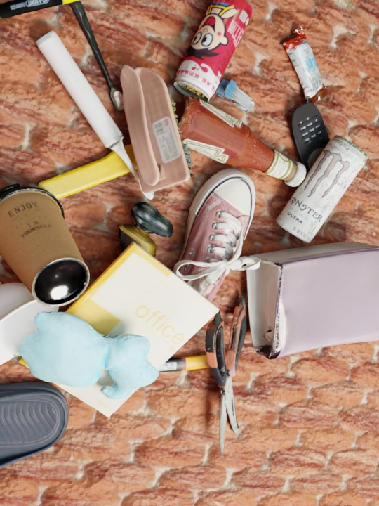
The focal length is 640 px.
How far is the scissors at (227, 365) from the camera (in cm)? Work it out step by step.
Edge pixels: (235, 306), (222, 452)
Physical size across the line of sight ≈ 19.9 cm
Apparent size = √((235 - 222)² + (452 - 306)²) = 147 px
Distance from the camera = focal length · physical size / apparent size = 640 · 19.9 / 147 = 86.6 cm
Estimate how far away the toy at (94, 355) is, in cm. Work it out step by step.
Edge pixels: (24, 338), (156, 379)
Physical size across the line of sight ≈ 16.0 cm
Apparent size = √((156 - 24)² + (379 - 338)²) = 138 px
Distance from the camera = focal length · physical size / apparent size = 640 · 16.0 / 138 = 74.2 cm
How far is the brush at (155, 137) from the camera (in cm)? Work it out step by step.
Edge pixels: (127, 65), (160, 190)
Physical size across the line of sight ≈ 15.1 cm
Apparent size = √((160 - 127)² + (190 - 65)²) = 129 px
Distance from the camera = focal length · physical size / apparent size = 640 · 15.1 / 129 = 74.9 cm
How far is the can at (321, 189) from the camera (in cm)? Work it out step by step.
Edge pixels: (353, 142), (291, 234)
Physical size across the line of sight ≈ 15.3 cm
Apparent size = √((353 - 291)² + (234 - 142)²) = 111 px
Distance from the camera = focal length · physical size / apparent size = 640 · 15.3 / 111 = 88.2 cm
